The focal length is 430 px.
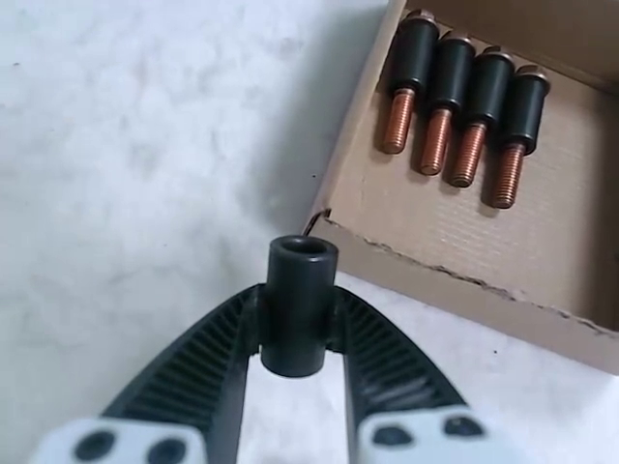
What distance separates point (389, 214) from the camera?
7.54 inches

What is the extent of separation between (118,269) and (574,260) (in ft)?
0.642

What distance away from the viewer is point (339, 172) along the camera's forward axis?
0.139 meters

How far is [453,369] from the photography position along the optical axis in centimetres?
17.5

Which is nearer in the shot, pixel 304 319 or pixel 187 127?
pixel 304 319

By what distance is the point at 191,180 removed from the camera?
0.183 meters

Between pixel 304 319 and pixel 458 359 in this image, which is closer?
pixel 304 319

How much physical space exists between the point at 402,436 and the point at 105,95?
18.2 centimetres

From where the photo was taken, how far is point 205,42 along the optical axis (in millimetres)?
205

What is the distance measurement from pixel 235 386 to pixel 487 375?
12.0 cm

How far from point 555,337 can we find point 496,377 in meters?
0.028

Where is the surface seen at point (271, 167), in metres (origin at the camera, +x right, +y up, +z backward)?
(-0.021, 0.028, -0.190)

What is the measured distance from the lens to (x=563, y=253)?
200 mm

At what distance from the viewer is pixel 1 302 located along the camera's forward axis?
156 mm

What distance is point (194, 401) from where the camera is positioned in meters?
0.084

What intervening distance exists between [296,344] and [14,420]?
4.08 inches

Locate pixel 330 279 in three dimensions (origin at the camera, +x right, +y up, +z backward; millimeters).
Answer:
(3, -13, -121)

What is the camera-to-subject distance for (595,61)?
0.221 metres

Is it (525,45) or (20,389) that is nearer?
(20,389)

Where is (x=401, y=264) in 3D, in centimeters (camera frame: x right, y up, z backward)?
(2.8, -1.1, -14.6)

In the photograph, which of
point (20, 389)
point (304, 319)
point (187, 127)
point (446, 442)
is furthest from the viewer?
point (187, 127)

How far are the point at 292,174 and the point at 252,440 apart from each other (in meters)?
0.106

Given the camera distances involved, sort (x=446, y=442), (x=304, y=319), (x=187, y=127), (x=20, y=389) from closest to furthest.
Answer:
1. (x=446, y=442)
2. (x=304, y=319)
3. (x=20, y=389)
4. (x=187, y=127)
